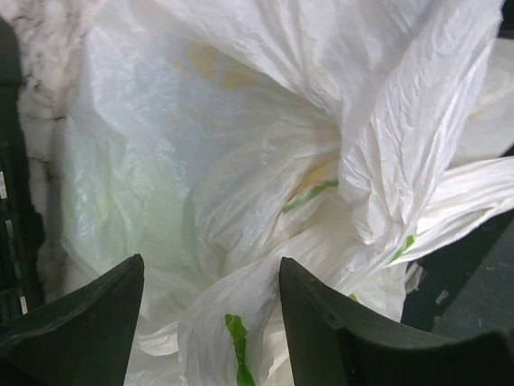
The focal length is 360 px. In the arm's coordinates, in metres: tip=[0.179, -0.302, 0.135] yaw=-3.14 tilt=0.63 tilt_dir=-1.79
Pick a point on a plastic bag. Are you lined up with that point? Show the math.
Plastic bag: pixel (217, 123)
Going straight down, the gripper lands at: (211, 267)
Gap right in the picture ≈ 0.012 m
Gap up in the picture ≈ 0.058 m
Picture right, in the arm's axes = (cos(yaw), sin(yaw)) = (cos(-3.14), sin(-3.14)) = (-1.000, -0.002)
Picture up, in the arm's axes = (-sin(yaw), cos(yaw)) = (0.002, -1.000)
Move = gap right × picture right + gap up × picture up = 0.012 × (-1.000, -0.002) + 0.058 × (0.002, -1.000) = (-0.012, -0.058) m
New position = tip + move = (0.179, -0.302) + (-0.012, -0.058) = (0.167, -0.360) m
Length of the move = √((-0.012)² + (-0.058)²) = 0.059 m
Lined up (within 0.02 m)? 0.059 ≥ 0.02, so no
